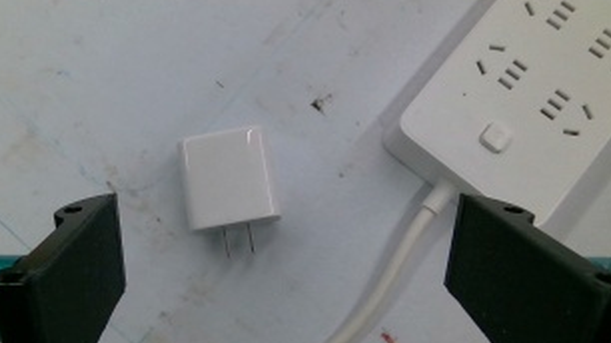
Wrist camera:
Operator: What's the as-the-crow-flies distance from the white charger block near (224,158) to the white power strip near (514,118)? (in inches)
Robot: 5.7in.
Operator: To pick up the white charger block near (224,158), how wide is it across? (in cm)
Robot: 4.3cm.
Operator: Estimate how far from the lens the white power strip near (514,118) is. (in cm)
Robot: 21.4cm.
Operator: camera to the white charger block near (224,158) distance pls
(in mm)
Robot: 219mm.
